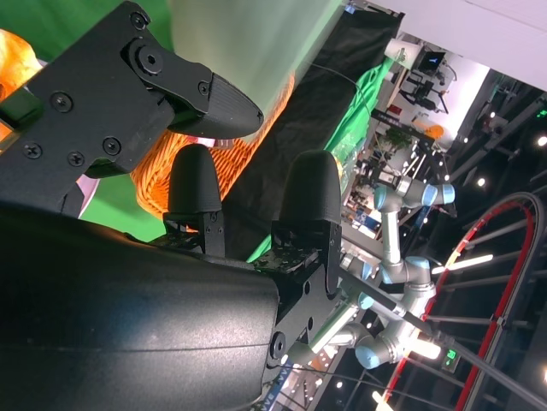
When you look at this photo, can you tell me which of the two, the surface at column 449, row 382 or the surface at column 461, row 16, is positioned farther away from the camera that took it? the surface at column 449, row 382
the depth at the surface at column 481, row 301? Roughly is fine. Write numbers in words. four hundred eight centimetres
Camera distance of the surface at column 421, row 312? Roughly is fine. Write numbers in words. one hundred sixty-nine centimetres
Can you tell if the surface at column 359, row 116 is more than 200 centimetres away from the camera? no
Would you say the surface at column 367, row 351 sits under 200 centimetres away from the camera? yes
